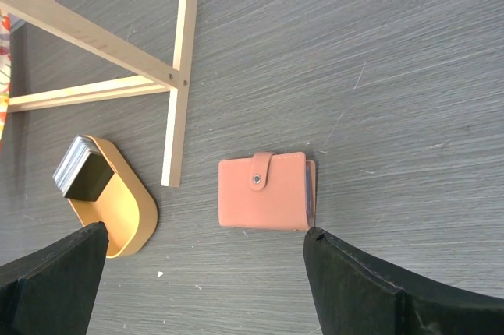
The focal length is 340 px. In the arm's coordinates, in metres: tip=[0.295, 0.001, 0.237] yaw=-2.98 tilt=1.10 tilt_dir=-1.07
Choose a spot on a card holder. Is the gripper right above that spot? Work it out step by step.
Card holder: pixel (266, 194)
Where the gripper would land: (330, 232)
Offset right in the picture ≈ -0.058 m
Offset up in the picture ≈ 0.040 m
Picture right, in the arm's axes = (cos(yaw), sin(yaw)) = (cos(-2.98), sin(-2.98)) = (-0.987, -0.161)
Picture up, in the arm's axes = (-sin(yaw), cos(yaw)) = (0.161, -0.987)
Move = offset right × picture right + offset up × picture up = -0.058 × (-0.987, -0.161) + 0.040 × (0.161, -0.987) = (0.064, -0.030) m
New position = tip + move = (0.295, 0.001) + (0.064, -0.030) = (0.359, -0.029) m
Distance to move = √(0.064² + (-0.030)²) = 0.071 m
Lined up (within 0.02 m)? 0.071 ≥ 0.02, so no
